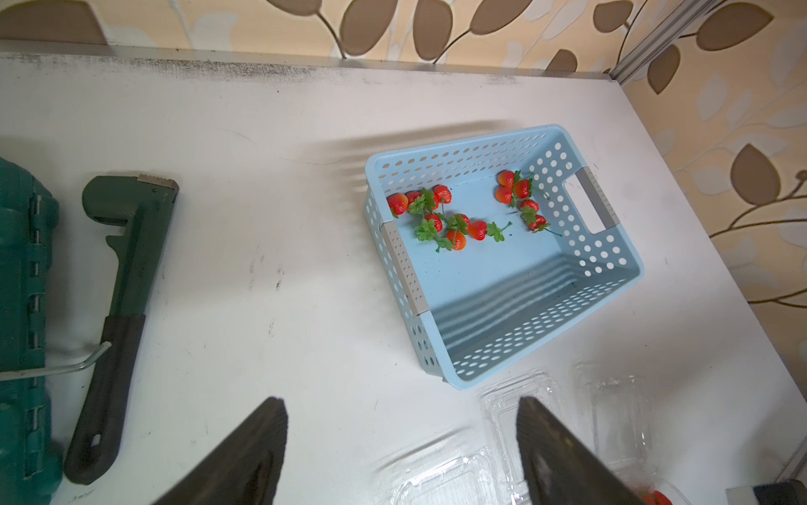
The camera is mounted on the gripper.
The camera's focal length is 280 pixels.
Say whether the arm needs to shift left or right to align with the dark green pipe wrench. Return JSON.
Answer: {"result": "left"}
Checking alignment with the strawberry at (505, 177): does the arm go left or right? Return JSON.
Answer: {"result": "right"}
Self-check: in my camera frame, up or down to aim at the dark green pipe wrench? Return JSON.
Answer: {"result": "up"}
